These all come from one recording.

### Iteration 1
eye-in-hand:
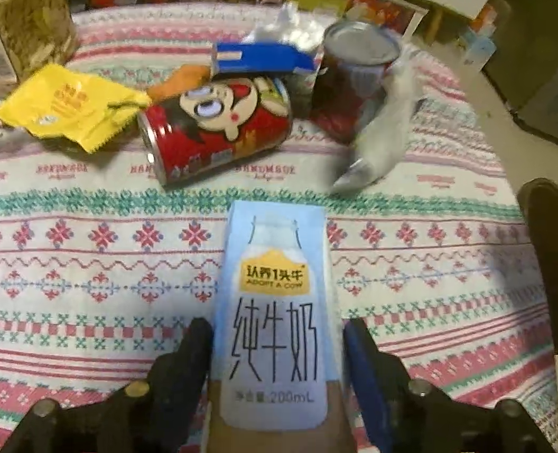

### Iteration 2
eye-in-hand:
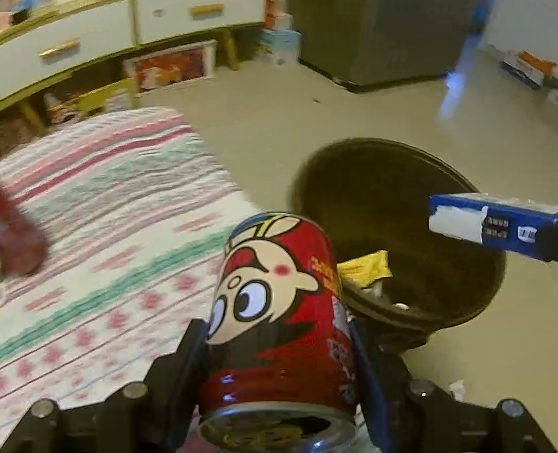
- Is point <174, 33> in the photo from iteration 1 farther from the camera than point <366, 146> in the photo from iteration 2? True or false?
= False
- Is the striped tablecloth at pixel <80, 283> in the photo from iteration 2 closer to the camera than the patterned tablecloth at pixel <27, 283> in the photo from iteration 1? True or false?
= False
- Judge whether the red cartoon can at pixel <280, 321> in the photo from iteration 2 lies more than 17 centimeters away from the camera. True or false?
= False
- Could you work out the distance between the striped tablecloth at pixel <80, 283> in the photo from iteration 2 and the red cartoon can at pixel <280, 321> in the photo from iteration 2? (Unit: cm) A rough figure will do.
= 19
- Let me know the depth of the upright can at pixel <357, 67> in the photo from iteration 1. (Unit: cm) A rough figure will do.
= 17
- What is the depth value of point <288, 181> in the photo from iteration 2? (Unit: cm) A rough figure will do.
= 76
